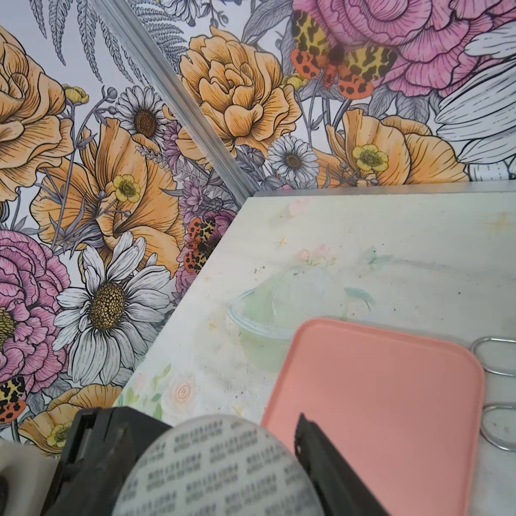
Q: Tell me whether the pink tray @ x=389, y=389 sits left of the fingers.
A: No.
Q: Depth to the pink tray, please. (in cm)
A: 34.8
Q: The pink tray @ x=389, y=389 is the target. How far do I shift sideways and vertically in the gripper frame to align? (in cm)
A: 20.6 to the right, 18.8 down
